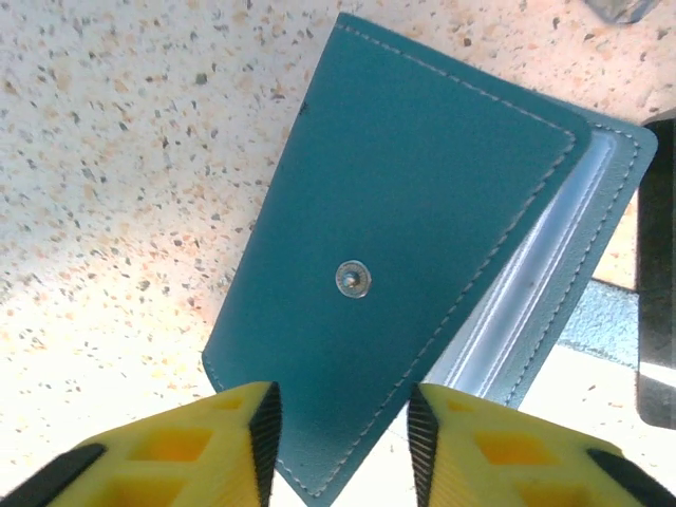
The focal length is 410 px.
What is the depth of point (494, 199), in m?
0.078
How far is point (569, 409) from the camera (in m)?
0.124
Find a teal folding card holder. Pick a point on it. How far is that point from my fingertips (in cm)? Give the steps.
Where the fingertips would meet: at (343, 404), depth ≈ 9.3 cm
Teal folding card holder: at (442, 210), depth ≈ 8.4 cm
Forward = object depth - fingertip depth = 8.4 - 9.3 = -0.9 cm
Right of the fingertips ≈ 2.0 cm
Down from the fingertips ≈ -4.3 cm
Straight-line distance = sqrt(forward^2 + right^2 + down^2) = sqrt((-0.9)^2 + 2.0^2 + (-4.3)^2) = 4.8 cm
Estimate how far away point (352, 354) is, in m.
0.098
